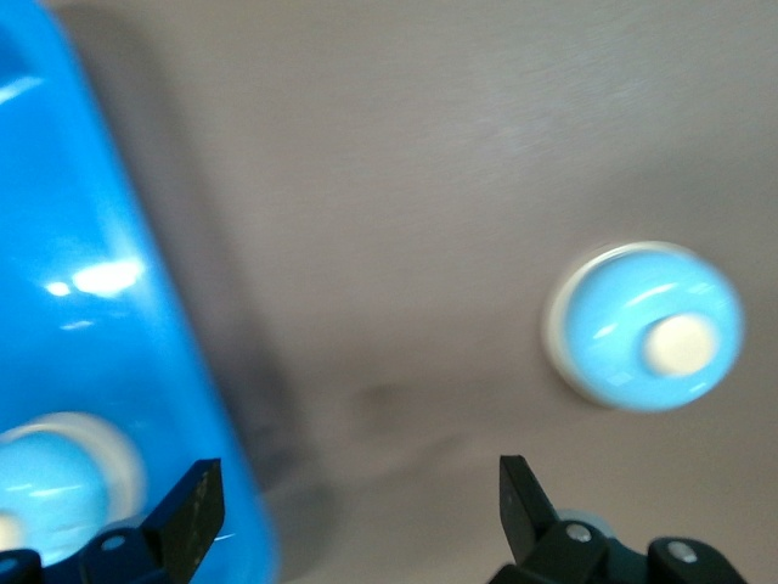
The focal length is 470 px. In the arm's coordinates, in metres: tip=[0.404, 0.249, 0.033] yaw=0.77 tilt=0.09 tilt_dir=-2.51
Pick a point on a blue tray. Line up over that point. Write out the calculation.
Blue tray: pixel (99, 341)
Spot straight below the gripper: (374, 421)
Error right in the picture: about -0.121 m
Error up in the picture: about 0.036 m
Picture right, in the arm's axes = (cos(yaw), sin(yaw)) = (cos(0.77), sin(0.77)) = (0.718, 0.696)
Picture up, in the arm's axes = (-sin(yaw), cos(yaw)) = (-0.696, 0.718)
Move = error right * picture right + error up * picture up = -0.121 * (0.718, 0.696) + 0.036 * (-0.696, 0.718) = (-0.112, -0.058) m
Target = tip + move = (0.404, 0.249) + (-0.112, -0.058) = (0.292, 0.191) m
Distance to move = sqrt((-0.112)^2 + (-0.058)^2) = 0.126 m
Lined up already (within 0.02 m)? 0.126 >= 0.02, so no
